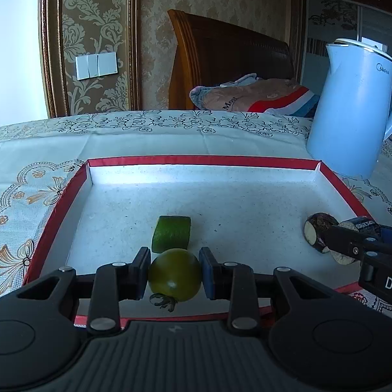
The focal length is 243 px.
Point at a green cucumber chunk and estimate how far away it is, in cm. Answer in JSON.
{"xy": [171, 233], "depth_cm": 19.3}
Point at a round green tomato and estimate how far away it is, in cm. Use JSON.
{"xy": [175, 278], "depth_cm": 12.7}
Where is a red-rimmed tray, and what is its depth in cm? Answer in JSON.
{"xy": [203, 162], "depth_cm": 29.1}
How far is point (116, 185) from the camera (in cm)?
29.1
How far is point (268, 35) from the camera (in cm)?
174.4
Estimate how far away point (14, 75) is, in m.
0.608
